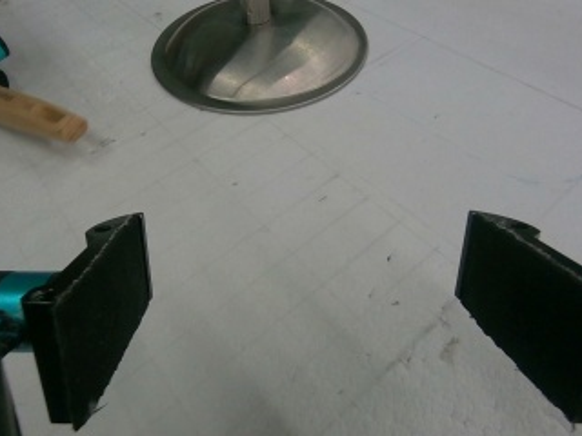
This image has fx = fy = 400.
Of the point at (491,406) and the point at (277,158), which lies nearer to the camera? point at (491,406)
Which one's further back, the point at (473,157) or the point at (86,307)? point at (473,157)
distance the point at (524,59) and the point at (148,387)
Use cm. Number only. 27.9
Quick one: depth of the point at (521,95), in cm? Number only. 23.5
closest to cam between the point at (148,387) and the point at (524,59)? point at (148,387)
